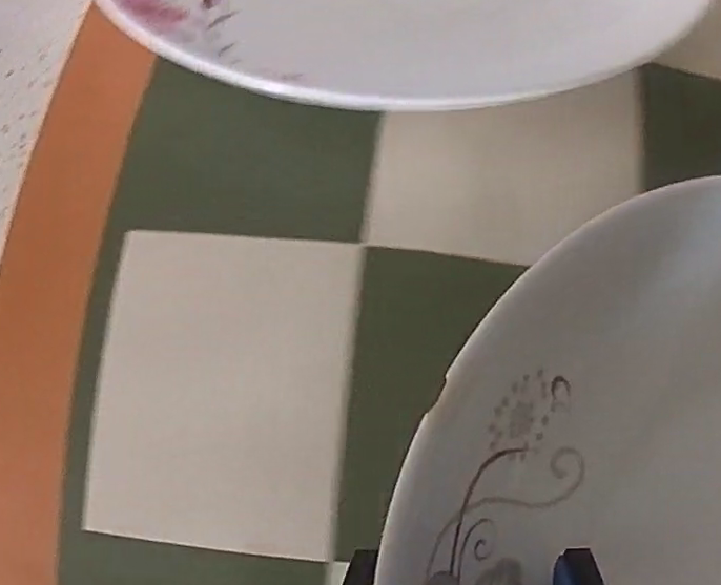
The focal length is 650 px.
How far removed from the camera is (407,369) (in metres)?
0.207

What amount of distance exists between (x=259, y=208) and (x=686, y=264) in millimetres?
147

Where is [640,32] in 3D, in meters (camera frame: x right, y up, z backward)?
(0.094, 0.097, -0.202)

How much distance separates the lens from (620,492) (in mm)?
127

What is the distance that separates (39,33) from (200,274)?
0.160 meters

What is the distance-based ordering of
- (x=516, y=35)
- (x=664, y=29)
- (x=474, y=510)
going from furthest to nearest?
(x=516, y=35) > (x=664, y=29) > (x=474, y=510)

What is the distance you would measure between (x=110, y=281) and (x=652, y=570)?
7.68 inches

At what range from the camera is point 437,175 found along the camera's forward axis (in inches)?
8.93

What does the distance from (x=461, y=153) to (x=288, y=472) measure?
0.126m

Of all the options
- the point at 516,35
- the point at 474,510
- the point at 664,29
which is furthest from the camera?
the point at 516,35

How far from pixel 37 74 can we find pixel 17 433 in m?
0.155

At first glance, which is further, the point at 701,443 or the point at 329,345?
the point at 329,345

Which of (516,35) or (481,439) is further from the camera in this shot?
(516,35)

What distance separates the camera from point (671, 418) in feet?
0.429

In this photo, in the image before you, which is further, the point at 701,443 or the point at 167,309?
the point at 167,309

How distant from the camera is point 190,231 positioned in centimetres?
22.5

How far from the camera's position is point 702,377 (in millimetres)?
132

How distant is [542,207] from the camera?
0.727 feet

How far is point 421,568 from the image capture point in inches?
3.99

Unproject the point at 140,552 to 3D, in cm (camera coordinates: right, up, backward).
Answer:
(-7.6, -8.3, -19.3)

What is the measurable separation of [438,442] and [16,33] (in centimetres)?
28.6

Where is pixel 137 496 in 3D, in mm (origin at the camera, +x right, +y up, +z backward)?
(-77, -65, -199)

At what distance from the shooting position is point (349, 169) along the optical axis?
229 millimetres
